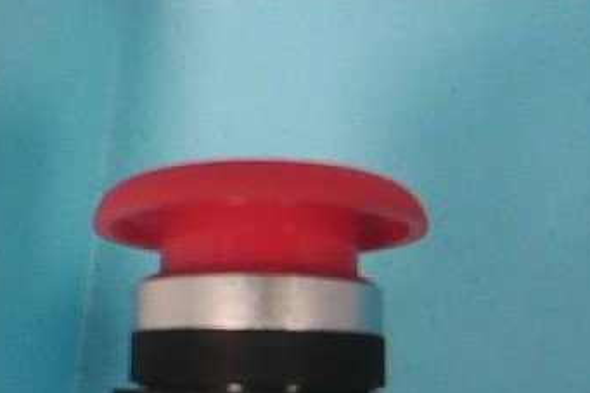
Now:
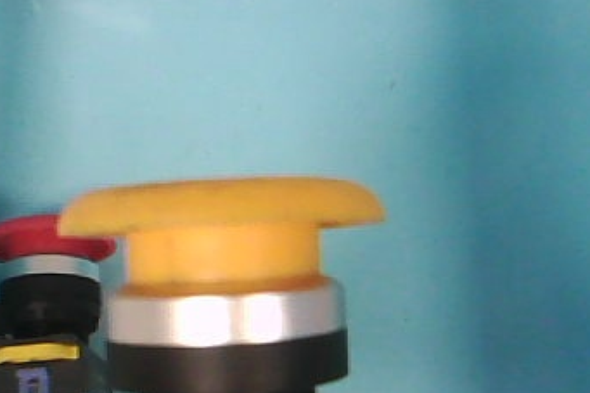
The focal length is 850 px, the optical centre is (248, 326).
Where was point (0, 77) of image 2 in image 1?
[121, 87]
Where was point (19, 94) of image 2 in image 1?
[142, 107]
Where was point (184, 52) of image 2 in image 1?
[333, 59]
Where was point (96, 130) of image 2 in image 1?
[229, 150]
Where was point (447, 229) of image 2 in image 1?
out of view
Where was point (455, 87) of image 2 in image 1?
out of view
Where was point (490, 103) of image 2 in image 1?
out of view
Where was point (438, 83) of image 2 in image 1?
out of view
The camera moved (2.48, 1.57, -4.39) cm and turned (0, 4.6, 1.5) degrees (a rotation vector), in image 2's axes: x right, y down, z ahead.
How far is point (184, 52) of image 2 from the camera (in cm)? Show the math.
Match in image 1: (333, 59)
Lens distortion: small
Corrected for the turn = (333, 59) rotated by (0, -4.6, -1.5) degrees = (258, 59)
Parallax in x = 258 − 184 = 74 px
Pixels from centre = 258 − 248 = 10 px
Depth = (focal length × move right − pixels from centre × move ahead) ÷ parallax = (850 × 2.48 − 10 × (-4.39)) ÷ 74 = (2108 − (-43.9)) ÷ 74 = 2151.9 ÷ 74 = 29.1 cm
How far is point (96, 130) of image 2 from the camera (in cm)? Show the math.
Match in image 1: (229, 150)
Lens distortion: small
Corrected for the turn = (229, 150) rotated by (0, -4.6, -1.5) degrees = (156, 151)
Parallax in x = 156 − 96 = 60 px
Pixels from centre = 156 − 248 = -92 px
Depth = (focal length × move right − pixels from centre × move ahead) ÷ parallax = (850 × 2.48 − (-92) × (-4.39)) ÷ 60 = (2108 − 403.88) ÷ 60 = 1704.12 ÷ 60 = 28.4 cm
